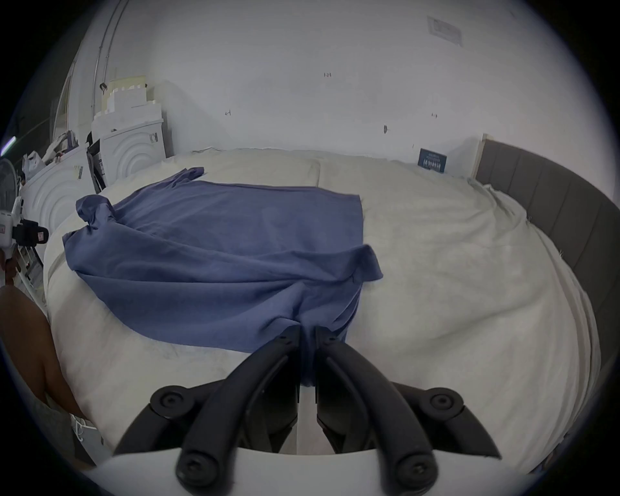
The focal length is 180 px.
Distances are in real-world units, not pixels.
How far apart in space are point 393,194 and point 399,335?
0.324 m

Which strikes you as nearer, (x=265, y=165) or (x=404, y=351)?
(x=404, y=351)

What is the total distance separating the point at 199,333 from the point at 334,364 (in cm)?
12.6

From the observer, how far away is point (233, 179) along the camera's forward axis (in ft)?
1.370

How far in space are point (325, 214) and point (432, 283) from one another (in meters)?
0.176

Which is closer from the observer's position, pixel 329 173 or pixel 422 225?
pixel 422 225

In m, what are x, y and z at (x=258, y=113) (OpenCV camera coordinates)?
(-0.310, -0.813, 0.890)

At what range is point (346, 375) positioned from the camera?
60 millimetres

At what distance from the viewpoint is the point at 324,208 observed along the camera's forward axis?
289mm

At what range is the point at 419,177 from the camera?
1.843 ft

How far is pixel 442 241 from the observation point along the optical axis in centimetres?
24.1

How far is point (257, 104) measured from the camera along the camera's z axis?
2.800ft

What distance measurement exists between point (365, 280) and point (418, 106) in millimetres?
1075

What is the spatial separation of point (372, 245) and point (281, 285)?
0.419 ft

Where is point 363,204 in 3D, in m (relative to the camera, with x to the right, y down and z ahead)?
(0.097, -0.080, 0.318)

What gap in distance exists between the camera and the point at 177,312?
0.453ft

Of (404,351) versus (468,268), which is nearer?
(404,351)

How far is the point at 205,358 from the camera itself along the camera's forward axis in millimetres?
118

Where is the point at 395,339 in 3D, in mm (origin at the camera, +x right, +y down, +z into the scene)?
(69, 75, 128)

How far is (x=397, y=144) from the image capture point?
837 mm

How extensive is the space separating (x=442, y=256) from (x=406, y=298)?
10.9cm

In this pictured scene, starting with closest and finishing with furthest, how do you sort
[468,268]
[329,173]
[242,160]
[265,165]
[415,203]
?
[468,268] → [415,203] → [329,173] → [265,165] → [242,160]

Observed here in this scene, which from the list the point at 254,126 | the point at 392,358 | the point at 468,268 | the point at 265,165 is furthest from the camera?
the point at 254,126
